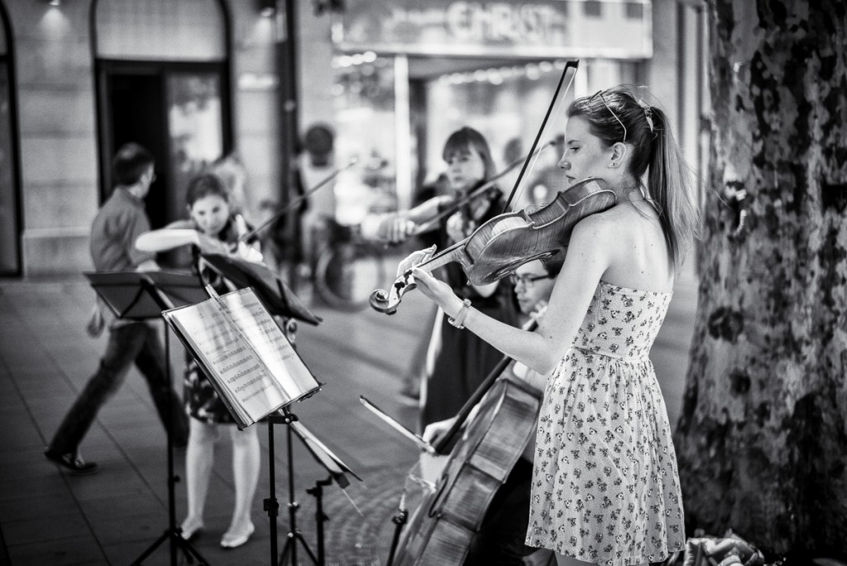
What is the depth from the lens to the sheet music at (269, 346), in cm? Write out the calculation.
Edge pixels: (233, 292), (306, 398)
Actual size parallel to the image plane: about 38.8 cm
Apparent size = sqrt((306 - 233)^2 + (398 - 292)^2) = 129 px
Focal length: about 990 px
Depth = focal length * actual size / apparent size = 990 * 38.8 / 129 = 297.8 cm
